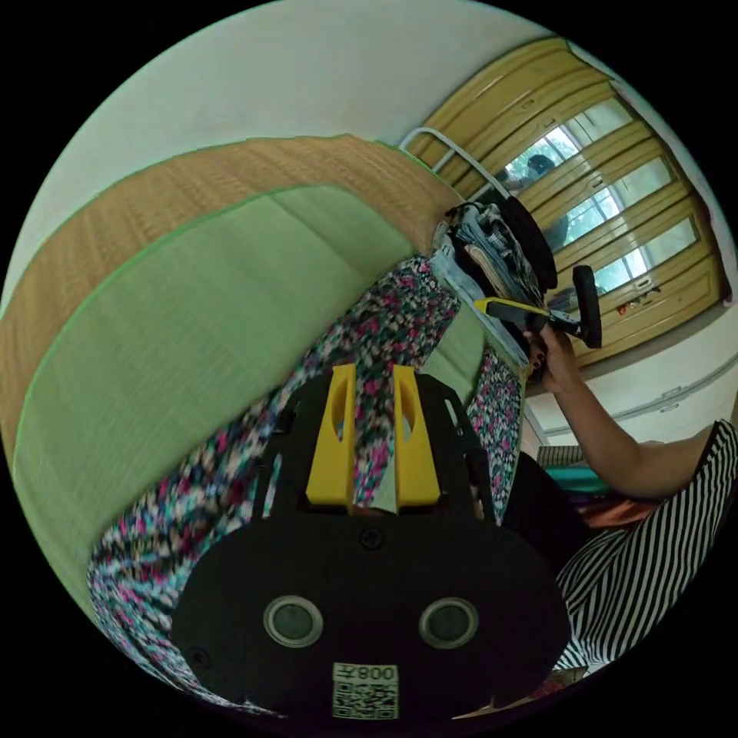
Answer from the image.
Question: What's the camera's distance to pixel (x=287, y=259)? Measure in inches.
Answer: 6.7 inches

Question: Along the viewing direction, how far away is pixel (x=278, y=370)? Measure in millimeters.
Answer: 145 millimeters

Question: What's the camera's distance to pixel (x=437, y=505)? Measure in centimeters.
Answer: 6.2 centimeters

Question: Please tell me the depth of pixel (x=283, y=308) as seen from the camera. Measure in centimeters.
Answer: 15.9 centimeters

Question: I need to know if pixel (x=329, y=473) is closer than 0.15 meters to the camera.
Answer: Yes

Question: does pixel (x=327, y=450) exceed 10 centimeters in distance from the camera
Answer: No

